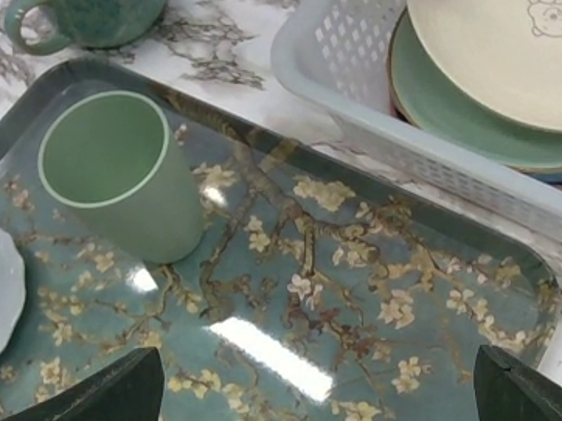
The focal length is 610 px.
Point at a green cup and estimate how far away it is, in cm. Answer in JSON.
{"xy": [111, 162], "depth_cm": 39.3}
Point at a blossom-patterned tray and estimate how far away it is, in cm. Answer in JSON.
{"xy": [328, 316], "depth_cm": 40.4}
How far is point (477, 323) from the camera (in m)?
0.393
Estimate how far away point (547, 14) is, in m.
0.391
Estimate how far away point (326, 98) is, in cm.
35.0
